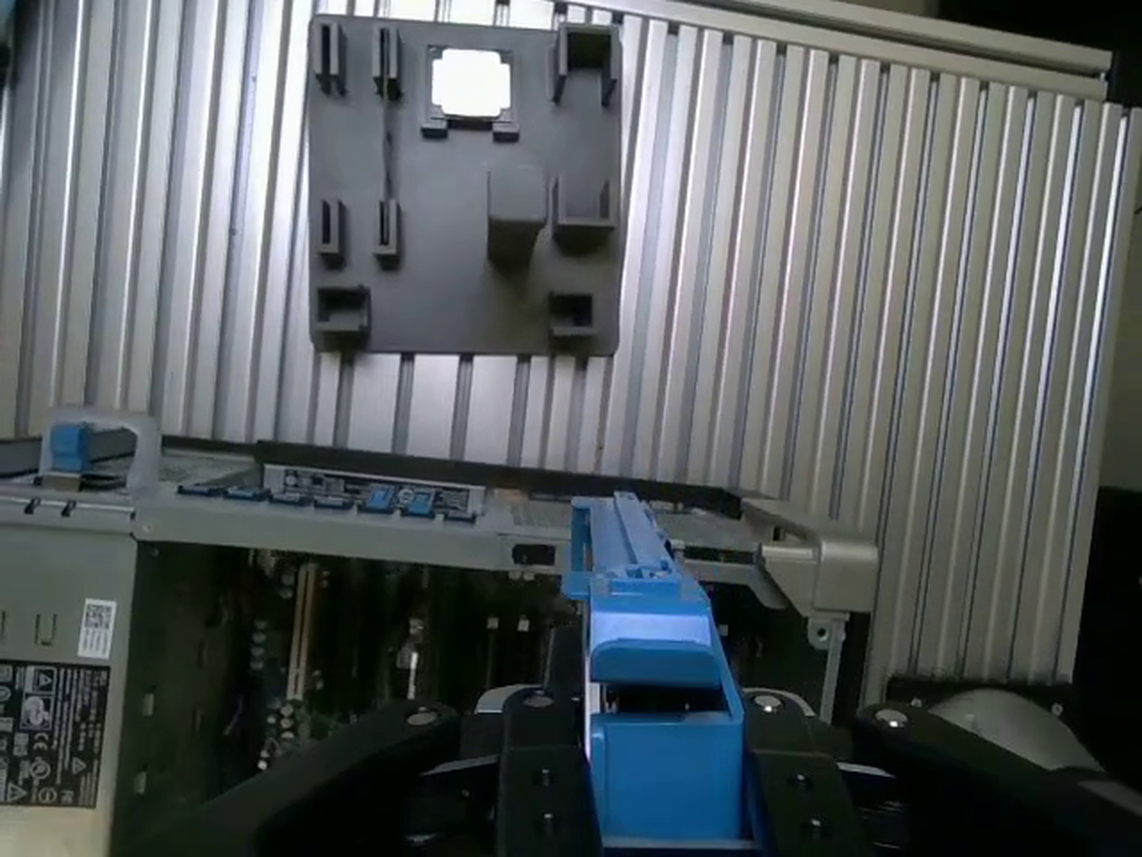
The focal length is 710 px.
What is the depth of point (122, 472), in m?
0.326
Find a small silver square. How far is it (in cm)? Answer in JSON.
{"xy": [470, 79], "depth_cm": 45.6}
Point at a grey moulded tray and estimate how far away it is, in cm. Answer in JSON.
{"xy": [463, 195], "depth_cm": 46.9}
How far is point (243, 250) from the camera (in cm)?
45.8
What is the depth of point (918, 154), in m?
0.520
